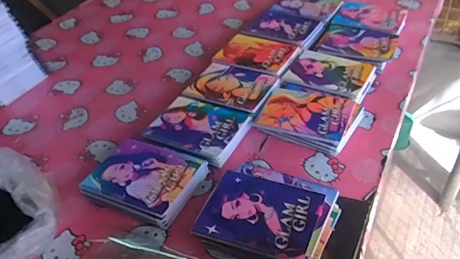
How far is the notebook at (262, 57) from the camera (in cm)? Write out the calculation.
Edges: (212, 61), (301, 50)
Actual span ~ 24.5 cm
Span in the image = sqrt((301 - 212)**2 + (61 - 50)**2) = 90 px
Focal length ~ 390 px
Distance = focal length * actual span / span in the image = 390 * 24.5 / 90 = 106.2 cm
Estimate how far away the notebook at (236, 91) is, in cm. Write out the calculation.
Edges: (182, 95), (278, 78)
Actual span ~ 24.1 cm
Span in the image = sqrt((278 - 182)**2 + (95 - 78)**2) = 97 px
Distance = focal length * actual span / span in the image = 390 * 24.1 / 97 = 96.9 cm
